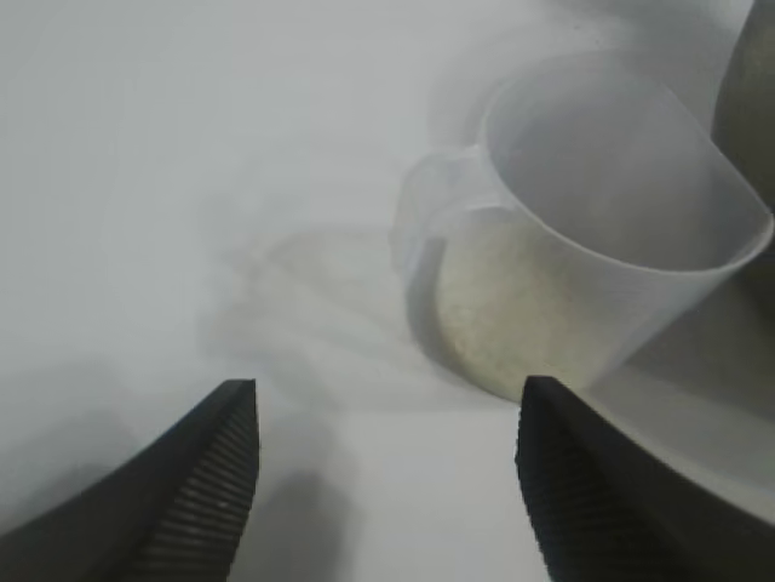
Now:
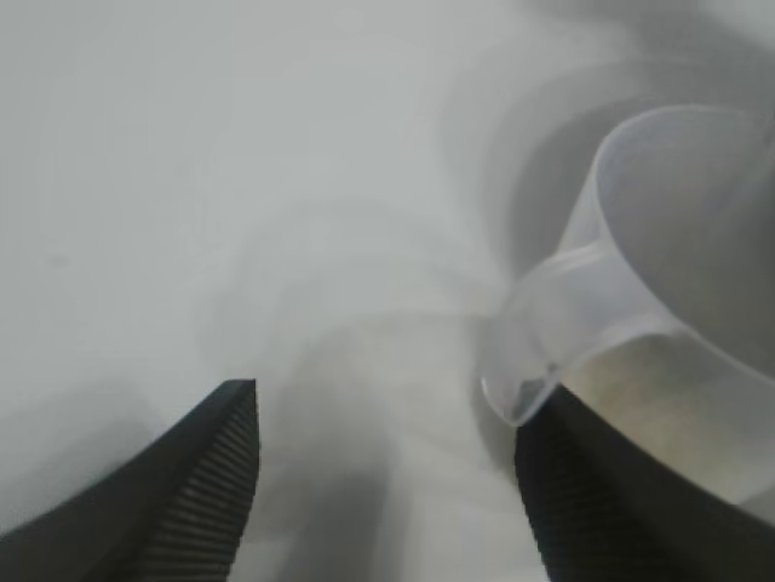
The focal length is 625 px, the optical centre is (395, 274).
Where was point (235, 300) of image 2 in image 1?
[230, 191]
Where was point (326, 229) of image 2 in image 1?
[316, 145]
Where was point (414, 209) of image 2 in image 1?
[396, 137]
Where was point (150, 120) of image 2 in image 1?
[182, 43]
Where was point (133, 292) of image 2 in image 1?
[149, 175]
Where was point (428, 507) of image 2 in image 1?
[358, 360]
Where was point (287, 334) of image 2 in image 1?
[269, 221]
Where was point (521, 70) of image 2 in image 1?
[518, 31]
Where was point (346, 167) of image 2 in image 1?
[343, 98]
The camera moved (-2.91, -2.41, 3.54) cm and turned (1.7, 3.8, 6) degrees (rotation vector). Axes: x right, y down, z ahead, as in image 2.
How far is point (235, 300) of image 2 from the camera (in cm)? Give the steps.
In image 1: (230, 191)
Lens distortion: small
Without the rotation = (230, 191) rotated by (-1.7, -3.8, -6) degrees = (178, 228)
Shift in y = 228 − 300 = -72 px
Pixels from centre = 228 − 274 = -46 px
Depth = (focal length × move down − pixels from centre × move ahead) ÷ shift = (625 × (-2.41) − (-46) × 3.54) ÷ (-72) = (-1506.25 − (-162.84)) ÷ (-72) = -1343.41 ÷ (-72) = 18.7 cm
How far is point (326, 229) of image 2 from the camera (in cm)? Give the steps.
In image 1: (316, 145)
Lens distortion: small
Without the rotation = (316, 145) rotated by (-1.7, -3.8, -6) degrees = (262, 174)
Shift in x = 262 − 326 = -64 px
Pixels from centre = 262 − 395 = -133 px
Depth = (focal length × move right − pixels from centre × move ahead) ÷ shift = (625 × (-2.91) − (-133) × 3.54) ÷ (-64) = (-1818.75 − (-470.82)) ÷ (-64) = -1347.93 ÷ (-64) = 21.1 cm
